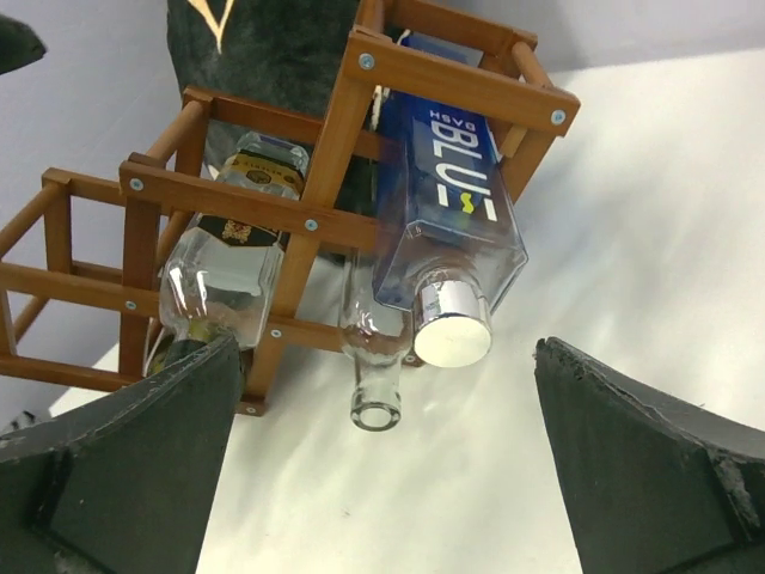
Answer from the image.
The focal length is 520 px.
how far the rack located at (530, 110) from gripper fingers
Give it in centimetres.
18.4 cm
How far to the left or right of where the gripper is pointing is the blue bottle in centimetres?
2.9 cm right
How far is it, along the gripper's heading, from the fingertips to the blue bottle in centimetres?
7.7 cm
